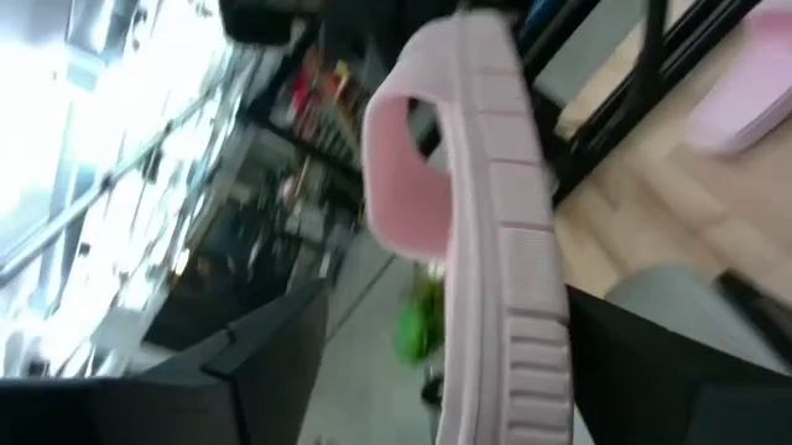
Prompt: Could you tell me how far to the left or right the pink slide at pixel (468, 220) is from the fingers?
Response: 6 millimeters to the right.

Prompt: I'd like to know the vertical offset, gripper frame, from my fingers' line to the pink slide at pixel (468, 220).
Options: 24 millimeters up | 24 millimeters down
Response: 24 millimeters up

